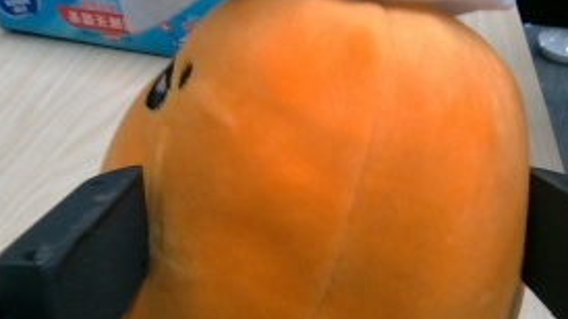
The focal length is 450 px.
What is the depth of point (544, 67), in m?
1.428
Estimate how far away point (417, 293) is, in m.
0.071
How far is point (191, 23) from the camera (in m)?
0.271
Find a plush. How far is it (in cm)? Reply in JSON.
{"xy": [322, 133], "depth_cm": 7.0}
